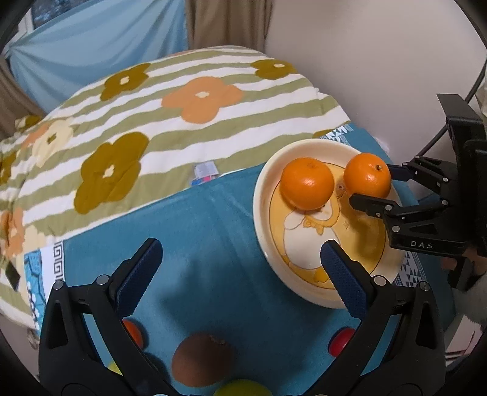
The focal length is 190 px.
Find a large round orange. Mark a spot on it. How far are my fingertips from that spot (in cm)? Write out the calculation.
Where the fingertips would meet: at (241, 235), depth ~ 13.1 cm
Large round orange: at (306, 179), depth ~ 17.2 cm
Ahead = object depth - fingertip depth = 17.2 - 13.1 = 4.1 cm
Right of the fingertips ~ 6.2 cm
Down from the fingertips ~ -4.2 cm
Distance = sqrt(ahead**2 + right**2 + down**2) = sqrt(4.1**2 + 6.2**2 + (-4.2)**2) = 8.5 cm
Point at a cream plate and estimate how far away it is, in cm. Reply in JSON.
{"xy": [295, 238], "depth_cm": 18.4}
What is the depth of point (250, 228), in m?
0.192
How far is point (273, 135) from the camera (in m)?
0.520
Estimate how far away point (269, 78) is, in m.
0.682
